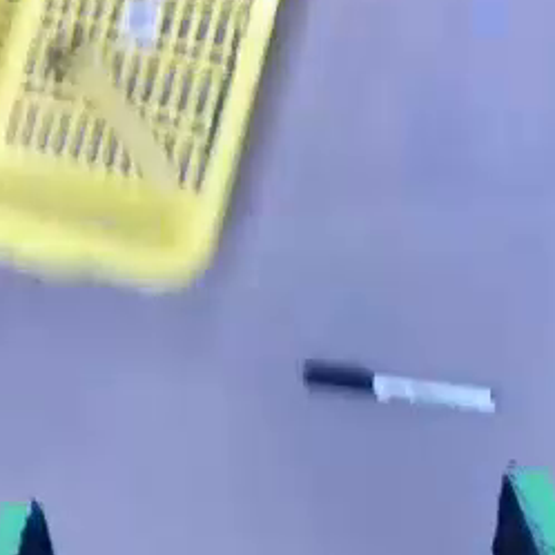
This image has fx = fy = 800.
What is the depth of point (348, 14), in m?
0.57
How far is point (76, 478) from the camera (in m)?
0.61
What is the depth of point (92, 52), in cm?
57.3
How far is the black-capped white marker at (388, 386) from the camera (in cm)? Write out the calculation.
True size ~ 14.1 cm
Edge pixels: (304, 372), (493, 404)
Size in the image = sqrt((493 - 304)**2 + (404 - 372)**2) = 192 px
Depth = focal length * true size / size in the image = 800 * 14.1 / 192 = 58.8 cm
